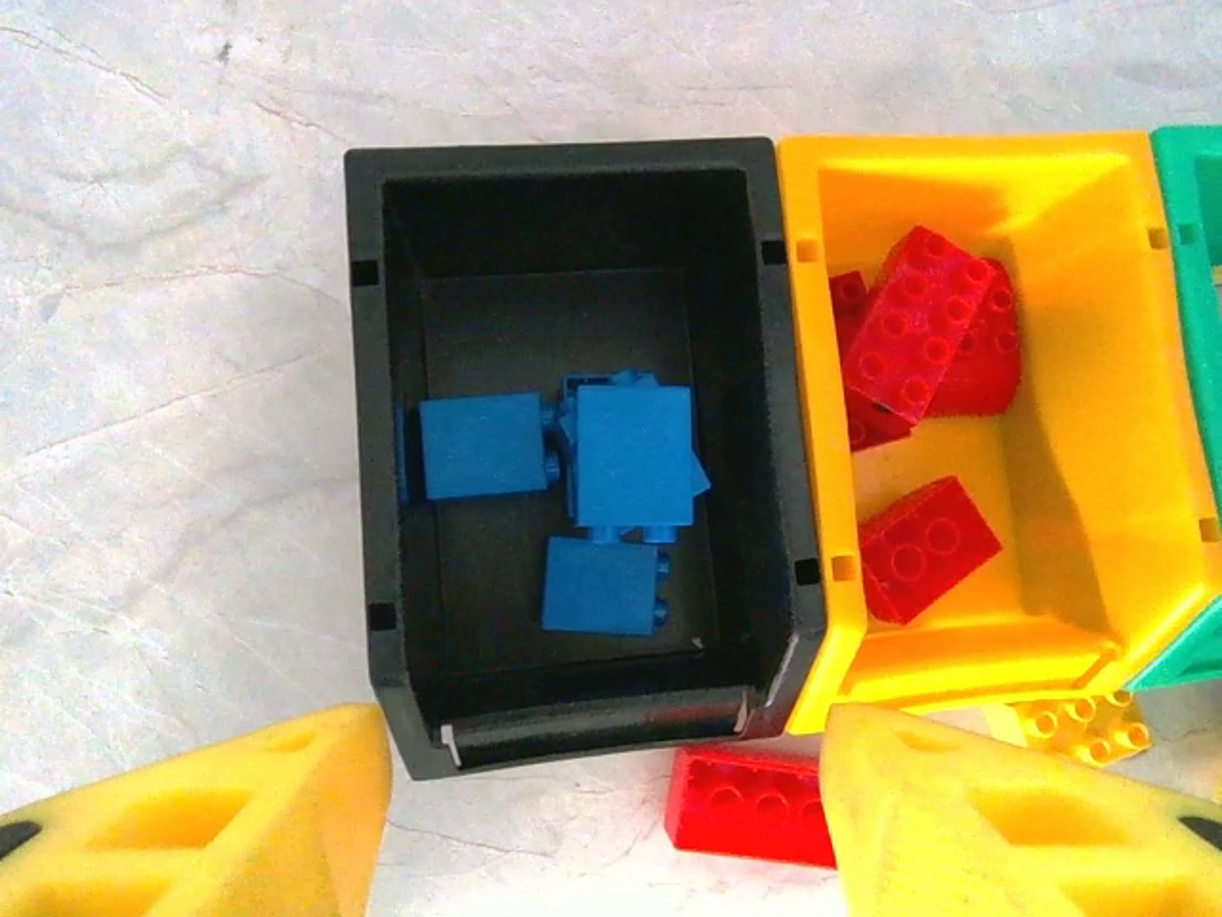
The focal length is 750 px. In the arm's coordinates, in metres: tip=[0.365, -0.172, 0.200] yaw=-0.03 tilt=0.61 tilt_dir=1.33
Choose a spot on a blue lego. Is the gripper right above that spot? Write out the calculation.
Blue lego: pixel (600, 587)
Spot straight below the gripper: (531, 629)
Offset right in the image ≈ 0.022 m
Offset up in the image ≈ 0.015 m
Image right, in the arm's axes = (cos(yaw), sin(yaw)) = (cos(-0.03), sin(-0.03)) = (1.000, -0.030)
Image up, in the arm's axes = (-sin(yaw), cos(yaw)) = (0.030, 1.000)
Move = offset right · image right + offset up · image up = 0.022 · (1.000, -0.030) + 0.015 · (0.030, 1.000) = (0.022, 0.014) m
Goal = tip + move = (0.365, -0.172) + (0.022, 0.014) = (0.387, -0.158) m
Length of the move = √(0.022² + 0.014²) = 0.026 m
Lined up (within 0.02 m)? 0.026 ≥ 0.02, so no
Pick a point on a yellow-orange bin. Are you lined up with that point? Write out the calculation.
Yellow-orange bin: pixel (1089, 482)
Spot straight below the gripper: (531, 629)
Offset right in the image ≈ 0.185 m
Offset up in the image ≈ 0.049 m
Image right, in the arm's axes = (cos(yaw), sin(yaw)) = (cos(-0.03), sin(-0.03)) = (1.000, -0.030)
Image up, in the arm's axes = (-sin(yaw), cos(yaw)) = (0.030, 1.000)
Move = offset right · image right + offset up · image up = 0.185 · (1.000, -0.030) + 0.049 · (0.030, 1.000) = (0.186, 0.043) m
Goal = tip + move = (0.365, -0.172) + (0.186, 0.043) = (0.551, -0.129) m
Length of the move = √(0.186² + 0.043²) = 0.191 m
Lined up (within 0.02 m)? 0.191 ≥ 0.02, so no
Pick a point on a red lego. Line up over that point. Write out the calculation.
Red lego: pixel (736, 803)
Spot straight below the gripper: (531, 629)
Offset right in the image ≈ 0.068 m
Offset up in the image ≈ -0.058 m
Image right, in the arm's axes = (cos(yaw), sin(yaw)) = (cos(-0.03), sin(-0.03)) = (1.000, -0.030)
Image up, in the arm's axes = (-sin(yaw), cos(yaw)) = (0.030, 1.000)
Move = offset right · image right + offset up · image up = 0.068 · (1.000, -0.030) + (-0.058) · (0.030, 1.000) = (0.066, -0.060) m
Goal = tip + move = (0.365, -0.172) + (0.066, -0.060) = (0.431, -0.232) m
Length of the move = √(0.066² + (-0.060)²) = 0.089 m
Lined up before moving (within 0.02 m)? 0.089 ≥ 0.02, so no
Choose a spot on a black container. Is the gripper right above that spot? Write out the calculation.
Black container: pixel (516, 268)
Spot straight below the gripper: (531, 629)
Offset right in the image ≈ -0.008 m
Offset up in the image ≈ 0.129 m
Image right, in the arm's axes = (cos(yaw), sin(yaw)) = (cos(-0.03), sin(-0.03)) = (1.000, -0.030)
Image up, in the arm's axes = (-sin(yaw), cos(yaw)) = (0.030, 1.000)
Move = offset right · image right + offset up · image up = -0.008 · (1.000, -0.030) + 0.129 · (0.030, 1.000) = (-0.004, 0.129) m
Goal = tip + move = (0.365, -0.172) + (-0.004, 0.129) = (0.361, -0.043) m
Length of the move = √((-0.004)² + 0.129²) = 0.129 m
Lined up (within 0.02 m)? 0.129 ≥ 0.02, so no
